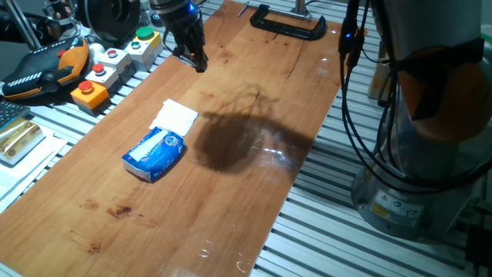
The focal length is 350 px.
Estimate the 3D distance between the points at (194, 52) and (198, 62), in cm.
3.4
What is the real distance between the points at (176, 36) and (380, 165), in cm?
49.6
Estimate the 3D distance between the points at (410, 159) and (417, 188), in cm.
5.7
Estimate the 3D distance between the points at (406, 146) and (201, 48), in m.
0.488
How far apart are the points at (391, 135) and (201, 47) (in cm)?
45.8
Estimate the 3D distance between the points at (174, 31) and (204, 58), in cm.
11.7
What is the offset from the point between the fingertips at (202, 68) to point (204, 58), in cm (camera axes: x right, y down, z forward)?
0.6, -2.0, -1.6
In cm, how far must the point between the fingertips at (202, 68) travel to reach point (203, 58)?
2.7
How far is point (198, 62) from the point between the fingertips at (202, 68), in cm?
3.3
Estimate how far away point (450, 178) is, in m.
0.653
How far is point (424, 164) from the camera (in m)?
0.650
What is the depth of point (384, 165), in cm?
69.2
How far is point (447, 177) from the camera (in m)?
0.650
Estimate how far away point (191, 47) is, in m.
0.785
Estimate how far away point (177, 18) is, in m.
0.714
